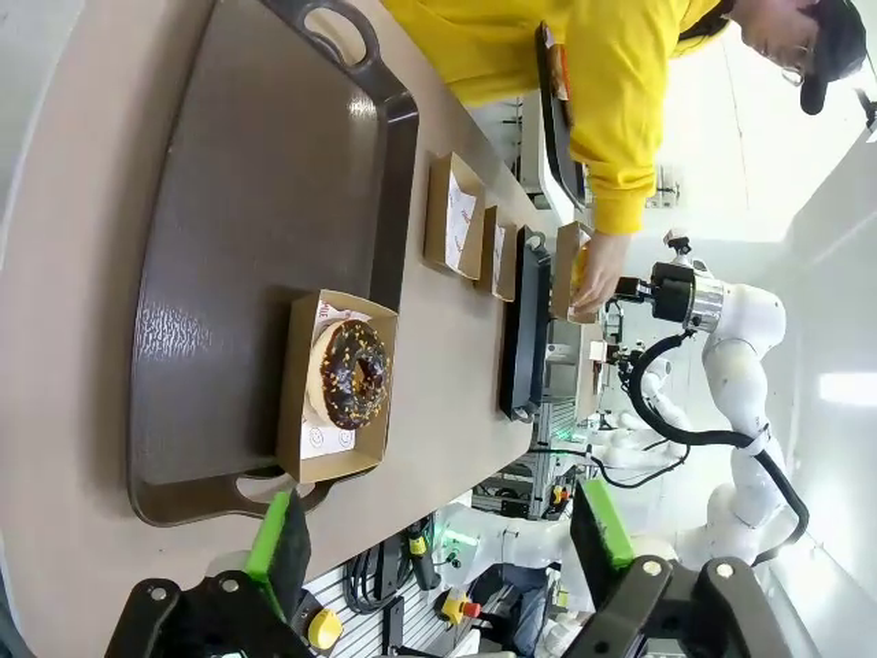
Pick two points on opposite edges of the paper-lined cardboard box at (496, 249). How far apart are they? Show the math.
Actual size ≈ 15.4 cm
Edge pixels: (495, 295), (497, 208)
Size in pixels = √((497 - 495)² + (295 - 208)²) = 87 px
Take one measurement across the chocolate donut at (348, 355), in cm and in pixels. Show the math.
Actual size ≈ 8.9 cm
Edge pixels: (343, 428), (352, 320)
Size in pixels = √((352 - 343)² + (428 - 320)²) = 108 px
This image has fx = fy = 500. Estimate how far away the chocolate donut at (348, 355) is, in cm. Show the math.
Distance = focal length × actual size / size in pixels = 500 × 8.9 / 108 = 41.2 cm
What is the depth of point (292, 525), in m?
0.116
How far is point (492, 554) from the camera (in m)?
1.049
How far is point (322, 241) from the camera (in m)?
0.409
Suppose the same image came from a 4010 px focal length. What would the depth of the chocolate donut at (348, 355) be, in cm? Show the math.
Distance = focal length × actual size / size in pixels = 4010 × 8.9 / 108 = 330.5 cm
